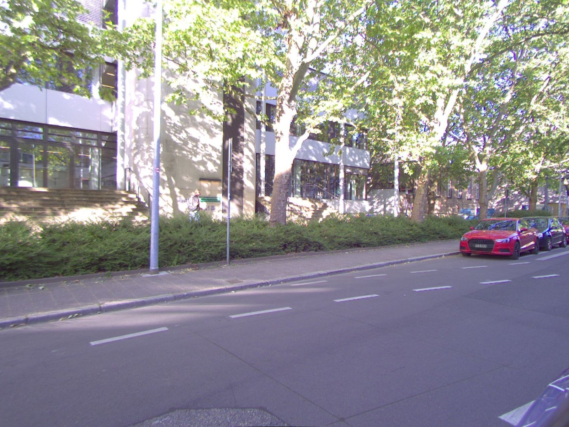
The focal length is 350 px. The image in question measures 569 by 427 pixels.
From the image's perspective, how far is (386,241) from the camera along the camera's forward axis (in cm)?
1426

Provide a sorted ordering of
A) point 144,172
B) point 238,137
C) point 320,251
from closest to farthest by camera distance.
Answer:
1. point 320,251
2. point 144,172
3. point 238,137

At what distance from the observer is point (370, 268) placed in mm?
10064

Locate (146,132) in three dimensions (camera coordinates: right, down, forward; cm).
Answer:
(-644, -364, 1631)

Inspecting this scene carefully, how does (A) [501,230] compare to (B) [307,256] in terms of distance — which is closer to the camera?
(B) [307,256]

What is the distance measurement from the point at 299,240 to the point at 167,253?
4.14 meters

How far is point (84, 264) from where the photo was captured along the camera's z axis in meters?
7.28

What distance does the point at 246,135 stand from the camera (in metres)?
19.5

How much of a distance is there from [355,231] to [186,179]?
28.1 ft

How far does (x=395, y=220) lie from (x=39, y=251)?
48.3 ft

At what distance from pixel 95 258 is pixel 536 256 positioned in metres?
13.9

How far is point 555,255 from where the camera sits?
42.6 ft

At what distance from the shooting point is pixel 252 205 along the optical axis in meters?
20.0

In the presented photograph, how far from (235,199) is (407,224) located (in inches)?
346

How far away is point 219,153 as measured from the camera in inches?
722

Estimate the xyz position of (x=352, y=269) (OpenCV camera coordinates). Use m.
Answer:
(1.86, 1.46, 9.69)

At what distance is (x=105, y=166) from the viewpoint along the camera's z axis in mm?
21119

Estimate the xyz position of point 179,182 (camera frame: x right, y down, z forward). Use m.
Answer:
(-5.07, -1.44, 16.92)

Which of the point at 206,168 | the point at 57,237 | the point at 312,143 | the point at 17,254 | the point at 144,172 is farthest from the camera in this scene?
the point at 312,143

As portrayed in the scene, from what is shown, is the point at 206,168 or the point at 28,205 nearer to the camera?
the point at 28,205

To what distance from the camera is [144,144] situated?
16.3 meters

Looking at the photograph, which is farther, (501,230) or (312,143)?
(312,143)

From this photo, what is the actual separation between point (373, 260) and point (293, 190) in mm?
18304
